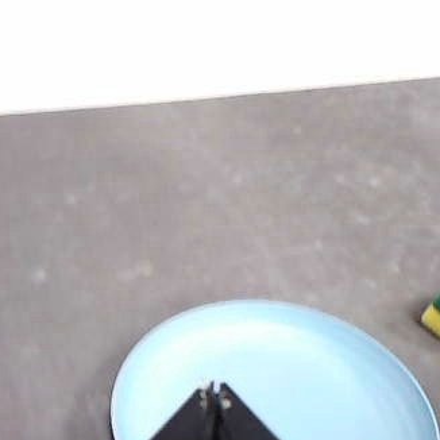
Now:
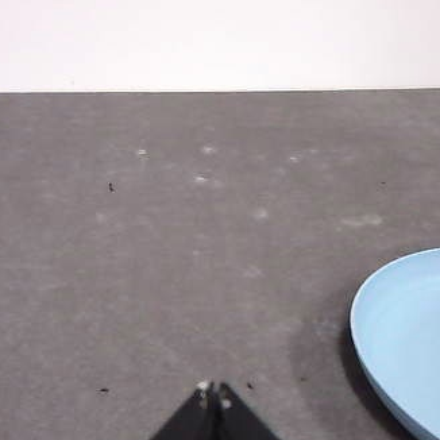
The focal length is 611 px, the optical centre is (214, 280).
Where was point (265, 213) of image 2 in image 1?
[42, 274]
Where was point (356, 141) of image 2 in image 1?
[132, 171]
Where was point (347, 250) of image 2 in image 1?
[119, 307]
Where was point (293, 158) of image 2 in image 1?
[71, 200]
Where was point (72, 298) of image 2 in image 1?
out of view
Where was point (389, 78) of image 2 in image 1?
[163, 91]
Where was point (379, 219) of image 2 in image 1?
[150, 267]
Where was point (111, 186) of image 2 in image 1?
out of view
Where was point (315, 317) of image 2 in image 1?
[88, 392]
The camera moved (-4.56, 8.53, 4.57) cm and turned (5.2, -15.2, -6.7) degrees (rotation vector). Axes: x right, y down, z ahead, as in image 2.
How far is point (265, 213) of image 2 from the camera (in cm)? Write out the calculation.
Match in image 1: (42, 274)
Lens distortion: small
With the camera's turn undone = (42, 274) rotated by (-5.2, 15.2, 6.7) degrees = (207, 319)
Parallax in y = 319 - 213 = 106 px
Pixels from centre = 319 - 280 = 39 px
Depth = (focal length · move down - pixels from centre · move ahead) / parallax = (611 · 8.53 - 39 · 4.57) / 106 = (5211.83 - 178.23) / 106 = 5033.6 / 106 = 47.5 cm
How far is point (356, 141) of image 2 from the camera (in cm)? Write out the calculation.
Match in image 1: (132, 171)
Lens distortion: small
With the camera's turn undone = (132, 171) rotated by (-5.2, 15.2, 6.7) degrees = (305, 228)
Parallax in y = 228 - 141 = 87 px
Pixels from centre = 228 - 280 = -52 px
Depth = (focal length · move down - pixels from centre · move ahead) / parallax = (611 · 8.53 - (-52) · 4.57) / 87 = (5211.83 - (-237.64)) / 87 = 5449.47 / 87 = 62.6 cm
